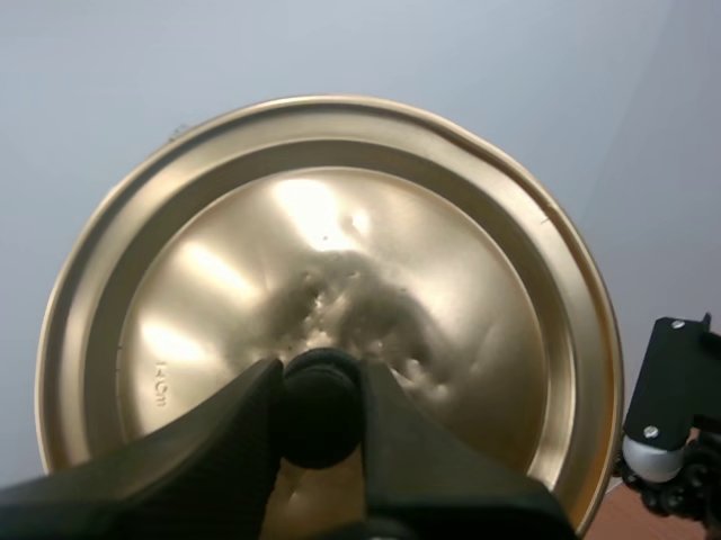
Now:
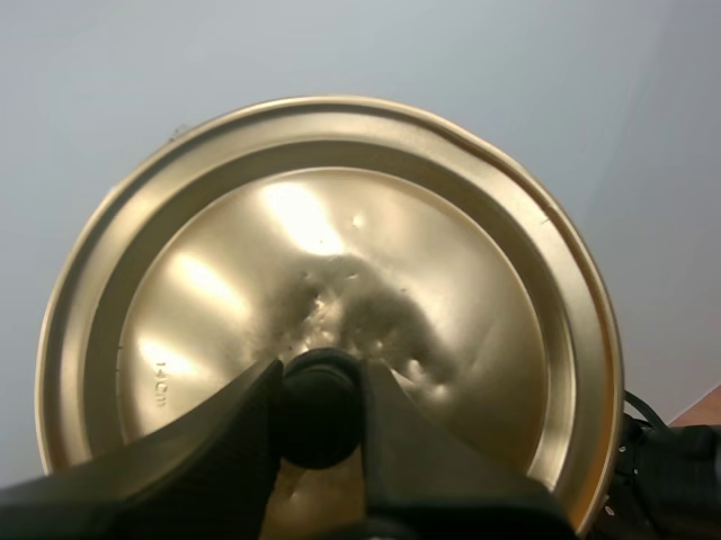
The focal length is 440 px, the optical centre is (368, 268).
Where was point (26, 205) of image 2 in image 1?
[24, 223]
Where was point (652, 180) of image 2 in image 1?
[624, 230]
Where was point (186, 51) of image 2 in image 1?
[192, 88]
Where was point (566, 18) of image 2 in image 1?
[546, 79]
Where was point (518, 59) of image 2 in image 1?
[502, 113]
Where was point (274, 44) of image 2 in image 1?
[276, 87]
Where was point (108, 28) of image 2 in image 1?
[121, 64]
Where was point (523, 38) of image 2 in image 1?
[507, 95]
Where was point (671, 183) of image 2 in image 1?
[642, 234]
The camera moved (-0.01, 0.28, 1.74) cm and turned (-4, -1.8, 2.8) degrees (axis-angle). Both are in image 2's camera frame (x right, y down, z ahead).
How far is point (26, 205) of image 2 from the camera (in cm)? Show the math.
Same point in image 1: (24, 223)
Lens distortion: small
With the camera's turn undone = (24, 223) rotated by (4, 1.8, -2.8) degrees = (41, 209)
Parallax in x = 41 - 26 = 15 px
Pixels from centre = 41 - 368 = -327 px
Depth = (focal length · move right - pixels from centre · move ahead) / parallax = (440 · (-0.01) - (-327) · 1.74) / 15 = (-4.4 - (-568.98)) / 15 = 564.58 / 15 = 37.6 cm
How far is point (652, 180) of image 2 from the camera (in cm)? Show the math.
Same point in image 1: (624, 230)
Lens distortion: small
With the camera's turn undone = (624, 230) rotated by (4, 1.8, -2.8) degrees = (642, 185)
Parallax in x = 642 - 652 = -10 px
Pixels from centre = 642 - 368 = 274 px
Depth = (focal length · move right - pixels from centre · move ahead) / parallax = (440 · (-0.01) - 274 · 1.74) / (-10) = (-4.4 - 476.76) / (-10) = -481.16 / (-10) = 48.1 cm
